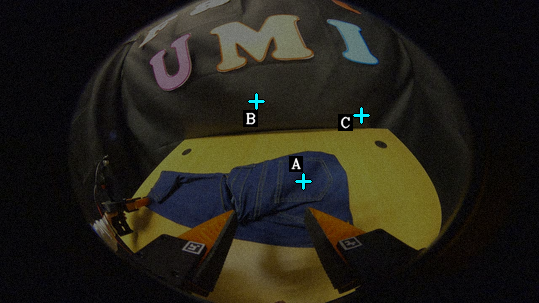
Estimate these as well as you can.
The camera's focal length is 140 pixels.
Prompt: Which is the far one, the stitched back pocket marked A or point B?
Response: point B

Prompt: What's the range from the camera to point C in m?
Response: 0.493 m

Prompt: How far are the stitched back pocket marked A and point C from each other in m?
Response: 0.488 m

